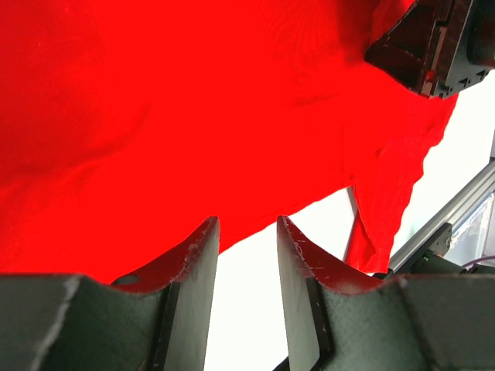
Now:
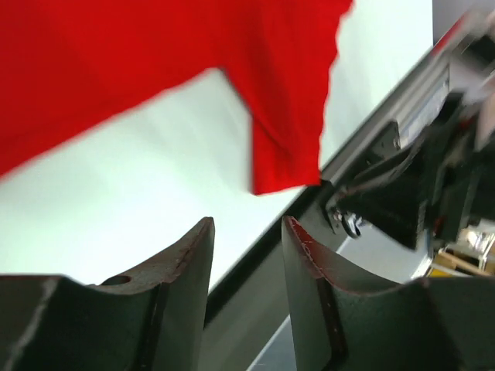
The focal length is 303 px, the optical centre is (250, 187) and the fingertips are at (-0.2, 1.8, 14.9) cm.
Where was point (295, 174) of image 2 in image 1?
[373, 263]
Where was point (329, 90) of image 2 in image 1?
[410, 199]
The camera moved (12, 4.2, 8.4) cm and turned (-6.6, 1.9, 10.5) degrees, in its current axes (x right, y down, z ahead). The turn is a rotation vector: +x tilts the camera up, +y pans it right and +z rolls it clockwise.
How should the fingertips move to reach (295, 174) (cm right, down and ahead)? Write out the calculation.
Match in image 1: (373, 263)
Lens distortion: small
Without the rotation = (373, 263) rotated by (6.6, -1.9, -10.5) degrees = (368, 204)
Shift in x = 368 - 295 = 73 px
Pixels from centre = 368 - 250 = 118 px
Depth = (focal length * move right - pixels from centre * move ahead) / shift = (303 * 12 - 118 * 8.4) / 73 = (3636 - 991.2) / 73 = 2644.8 / 73 = 36.2 cm
Right of the camera = (x - centre x) * depth / focal length = (295 - 250) * 36.2 / 303 = 5.4 cm
Down from the camera = (y - centre y) * depth / focal length = (174 - 187) * 36.2 / 303 = -1.6 cm
Offset = (right, down, depth) - fingertips = (5.4, -1.6, 36.2) - (-0.2, 1.8, 14.9) = (5.6, -3.4, 21.3) cm
Is that point where the fingertips would close? no
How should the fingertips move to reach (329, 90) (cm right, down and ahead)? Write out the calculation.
Match in image 1: (410, 199)
Lens distortion: small
Without the rotation = (410, 199) rotated by (6.6, -1.9, -10.5) degrees = (395, 136)
Shift in x = 395 - 329 = 66 px
Pixels from centre = 395 - 250 = 145 px
Depth = (focal length * move right - pixels from centre * move ahead) / shift = (303 * 12 - 145 * 8.4) / 66 = (3636 - 1218) / 66 = 2418 / 66 = 36.6 cm
Right of the camera: about 9.6 cm
Down from the camera: about -11.9 cm
Offset = (right, down, depth) - fingertips = (9.6, -11.9, 36.6) - (-0.2, 1.8, 14.9) = (9.8, -13.7, 21.7) cm
Is that point where the fingertips would close? no
